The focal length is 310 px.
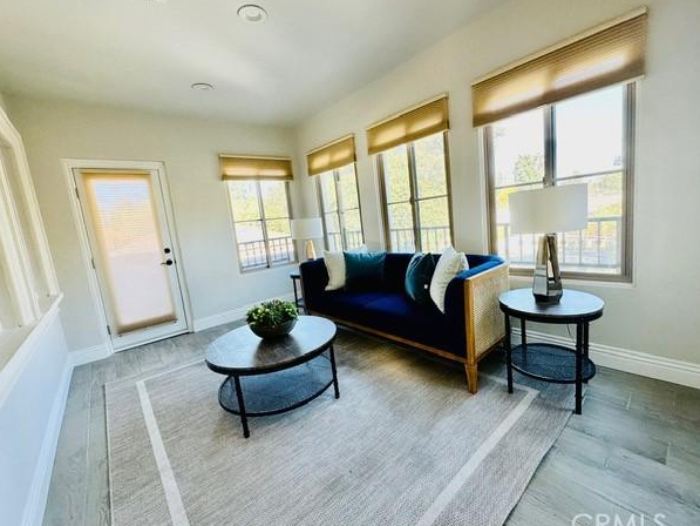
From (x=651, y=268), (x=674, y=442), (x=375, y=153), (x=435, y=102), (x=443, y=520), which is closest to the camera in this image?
(x=443, y=520)

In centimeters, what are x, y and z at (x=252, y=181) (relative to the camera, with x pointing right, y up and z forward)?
(-137, 116, 446)

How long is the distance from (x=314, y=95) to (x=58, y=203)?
290 centimetres

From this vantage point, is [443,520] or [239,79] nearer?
[443,520]

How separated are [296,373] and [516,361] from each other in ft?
5.59

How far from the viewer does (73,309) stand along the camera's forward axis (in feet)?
10.9

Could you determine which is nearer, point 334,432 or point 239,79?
point 334,432

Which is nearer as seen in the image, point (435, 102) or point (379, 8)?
point (379, 8)

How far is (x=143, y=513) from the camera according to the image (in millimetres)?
1482

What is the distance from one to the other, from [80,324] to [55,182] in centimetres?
146

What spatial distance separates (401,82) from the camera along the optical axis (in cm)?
315

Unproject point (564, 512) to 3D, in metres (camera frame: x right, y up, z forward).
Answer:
(0.88, -1.02, 1.26)

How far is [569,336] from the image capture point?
239cm

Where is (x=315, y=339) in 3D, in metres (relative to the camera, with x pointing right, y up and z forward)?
(-0.23, -0.52, 2.15)

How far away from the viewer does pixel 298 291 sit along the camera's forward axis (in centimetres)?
506

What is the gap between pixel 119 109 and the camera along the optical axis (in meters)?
3.50

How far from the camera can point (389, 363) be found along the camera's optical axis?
2.63 metres

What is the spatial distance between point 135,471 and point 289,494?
917 mm

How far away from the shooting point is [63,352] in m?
3.04

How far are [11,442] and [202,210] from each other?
9.88 feet

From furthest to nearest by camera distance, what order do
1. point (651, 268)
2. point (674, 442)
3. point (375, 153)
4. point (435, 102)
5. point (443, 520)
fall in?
point (375, 153) → point (435, 102) → point (651, 268) → point (674, 442) → point (443, 520)

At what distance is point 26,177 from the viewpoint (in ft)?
9.60

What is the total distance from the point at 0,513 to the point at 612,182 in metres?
3.55
